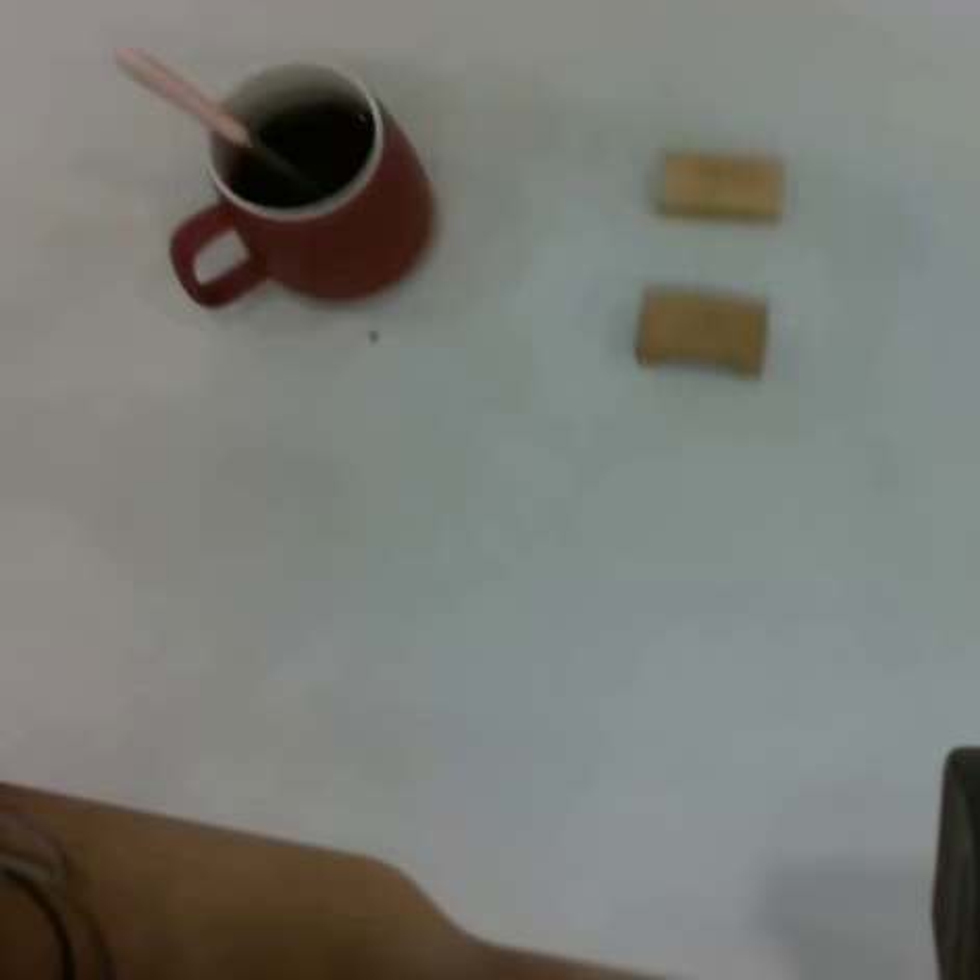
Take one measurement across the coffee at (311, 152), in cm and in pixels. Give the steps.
Real size: about 6.7 cm
Opposite edges: (228, 180), (372, 132)
Size in pixels = sqrt((372 - 228)^2 + (180 - 132)^2) = 152 px
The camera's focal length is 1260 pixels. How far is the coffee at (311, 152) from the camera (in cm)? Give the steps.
Depth = focal length * real size / size in pixels = 1260 * 6.7 / 152 = 55.5 cm
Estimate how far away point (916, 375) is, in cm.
61.3
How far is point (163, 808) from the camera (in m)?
0.559
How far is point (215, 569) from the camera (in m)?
0.587
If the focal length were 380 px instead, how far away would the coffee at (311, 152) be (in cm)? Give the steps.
Depth = focal length * real size / size in pixels = 380 * 6.7 / 152 = 16.8 cm
